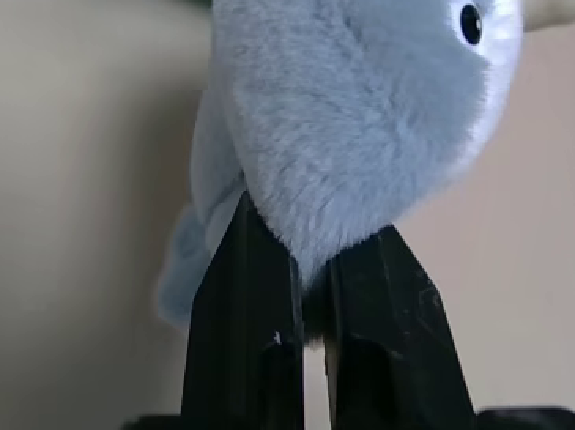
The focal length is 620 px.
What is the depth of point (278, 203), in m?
0.093
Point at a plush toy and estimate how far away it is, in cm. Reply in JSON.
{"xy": [375, 16], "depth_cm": 9.2}
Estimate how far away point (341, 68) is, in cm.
9.2
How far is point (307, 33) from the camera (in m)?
0.093
